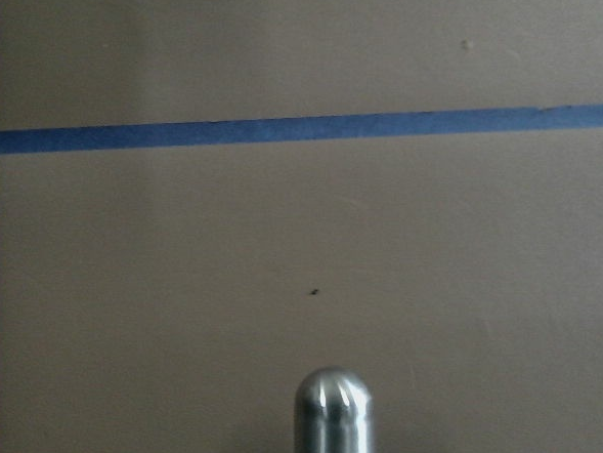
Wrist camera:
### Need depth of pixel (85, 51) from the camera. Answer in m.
0.199 m

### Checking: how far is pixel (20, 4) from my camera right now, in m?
0.201 m

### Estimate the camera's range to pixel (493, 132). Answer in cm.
19.3 cm

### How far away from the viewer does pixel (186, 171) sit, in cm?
19.3 cm

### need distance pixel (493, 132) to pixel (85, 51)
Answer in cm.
17.1 cm

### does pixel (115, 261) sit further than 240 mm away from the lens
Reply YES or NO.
NO

